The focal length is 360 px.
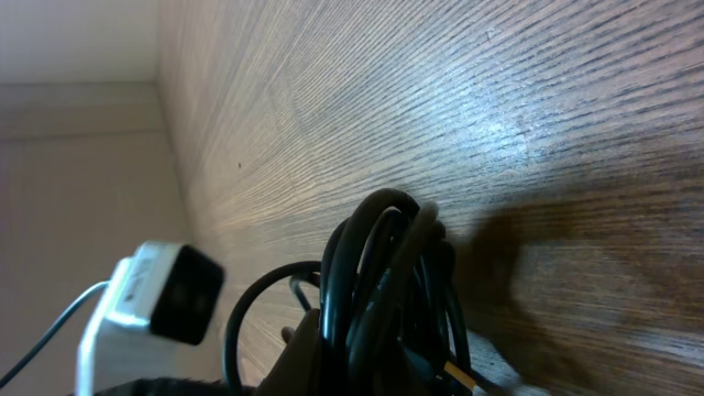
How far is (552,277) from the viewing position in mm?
118

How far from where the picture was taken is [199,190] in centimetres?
60.8

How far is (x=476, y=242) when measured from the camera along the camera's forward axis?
0.141 meters

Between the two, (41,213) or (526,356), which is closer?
(526,356)

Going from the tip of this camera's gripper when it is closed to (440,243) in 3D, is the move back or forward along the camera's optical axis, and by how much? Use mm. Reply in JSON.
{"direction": "forward", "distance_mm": 35}

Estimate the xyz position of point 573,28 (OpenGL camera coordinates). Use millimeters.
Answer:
(62, 47, -97)

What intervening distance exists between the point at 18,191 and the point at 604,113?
34.98 inches

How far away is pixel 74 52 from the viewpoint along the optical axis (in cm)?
62.8

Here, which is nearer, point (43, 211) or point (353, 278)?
point (353, 278)

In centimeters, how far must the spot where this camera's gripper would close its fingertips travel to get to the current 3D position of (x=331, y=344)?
1.9

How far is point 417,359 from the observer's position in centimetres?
13.2

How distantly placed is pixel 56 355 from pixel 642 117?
88.5 cm

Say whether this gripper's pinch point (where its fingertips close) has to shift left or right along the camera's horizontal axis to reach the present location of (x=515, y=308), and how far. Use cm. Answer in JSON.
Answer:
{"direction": "right", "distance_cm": 6.3}

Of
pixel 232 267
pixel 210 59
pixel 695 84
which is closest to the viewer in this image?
pixel 695 84

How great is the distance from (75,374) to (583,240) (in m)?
0.859

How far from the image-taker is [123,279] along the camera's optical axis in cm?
16.0

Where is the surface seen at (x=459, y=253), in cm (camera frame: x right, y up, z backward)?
(4.7, -2.4, -15.0)

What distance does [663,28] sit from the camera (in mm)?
83

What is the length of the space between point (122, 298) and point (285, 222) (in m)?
0.161

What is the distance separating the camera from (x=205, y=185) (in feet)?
1.844

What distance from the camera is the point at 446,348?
13.2 centimetres

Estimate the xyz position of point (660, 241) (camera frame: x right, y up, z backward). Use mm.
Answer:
(81, -11, -91)

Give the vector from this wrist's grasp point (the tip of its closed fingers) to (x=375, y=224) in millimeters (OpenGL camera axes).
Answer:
(8, 27, -2)

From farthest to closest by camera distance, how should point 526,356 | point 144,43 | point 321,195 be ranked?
point 144,43 > point 321,195 > point 526,356

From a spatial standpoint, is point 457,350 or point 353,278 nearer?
point 353,278

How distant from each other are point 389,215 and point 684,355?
0.278ft

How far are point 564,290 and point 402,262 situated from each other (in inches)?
2.60
